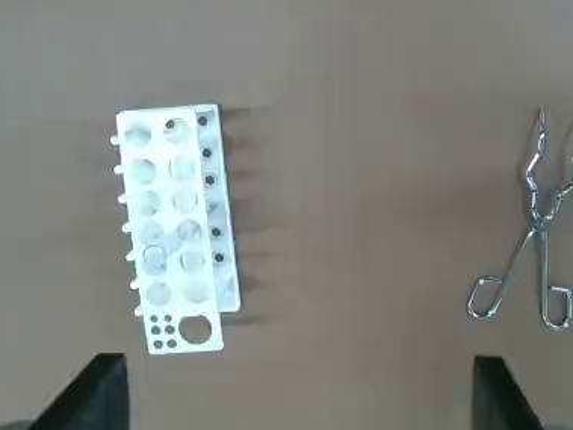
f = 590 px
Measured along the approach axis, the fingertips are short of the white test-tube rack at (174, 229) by 35.9 cm.
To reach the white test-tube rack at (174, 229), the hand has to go left.
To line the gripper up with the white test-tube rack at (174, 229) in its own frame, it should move 14.0 cm to the left and 4.5 cm down.
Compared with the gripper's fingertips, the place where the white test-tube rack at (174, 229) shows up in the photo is higher.
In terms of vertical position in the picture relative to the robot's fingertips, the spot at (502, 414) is further down.
